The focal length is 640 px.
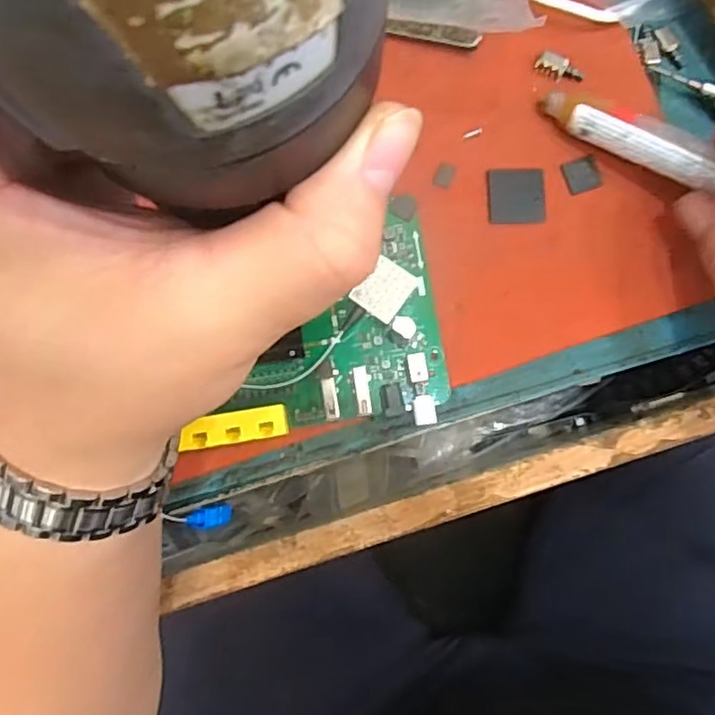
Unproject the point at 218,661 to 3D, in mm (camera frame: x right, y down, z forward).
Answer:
(-95, 207, 435)

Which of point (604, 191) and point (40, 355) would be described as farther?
point (604, 191)

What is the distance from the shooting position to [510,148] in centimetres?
28.9

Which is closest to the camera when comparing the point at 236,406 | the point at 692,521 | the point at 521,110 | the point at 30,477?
the point at 30,477

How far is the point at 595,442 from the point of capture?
0.306 metres

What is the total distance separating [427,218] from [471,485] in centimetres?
12.7

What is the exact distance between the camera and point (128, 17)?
70 mm

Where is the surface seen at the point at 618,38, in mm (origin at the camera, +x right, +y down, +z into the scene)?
(120, -147, 293)

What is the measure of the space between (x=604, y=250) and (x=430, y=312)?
0.082m

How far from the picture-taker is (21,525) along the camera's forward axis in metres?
0.177

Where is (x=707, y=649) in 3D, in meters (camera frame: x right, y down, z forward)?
(0.236, 0.197, 0.430)

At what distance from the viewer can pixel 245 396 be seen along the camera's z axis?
266mm

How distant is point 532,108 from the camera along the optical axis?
290mm

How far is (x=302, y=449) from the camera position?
279 mm

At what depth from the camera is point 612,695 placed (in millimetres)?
436

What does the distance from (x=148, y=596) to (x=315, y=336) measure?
0.398 feet

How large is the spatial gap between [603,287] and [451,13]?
0.130m

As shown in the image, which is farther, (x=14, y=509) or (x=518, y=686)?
(x=518, y=686)

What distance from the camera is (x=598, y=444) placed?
30.5cm

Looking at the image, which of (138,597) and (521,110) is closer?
(138,597)

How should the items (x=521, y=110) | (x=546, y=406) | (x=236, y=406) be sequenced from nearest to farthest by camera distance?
(x=236, y=406)
(x=521, y=110)
(x=546, y=406)

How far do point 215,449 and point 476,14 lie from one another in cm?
20.4

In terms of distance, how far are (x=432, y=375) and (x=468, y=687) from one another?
0.871 feet
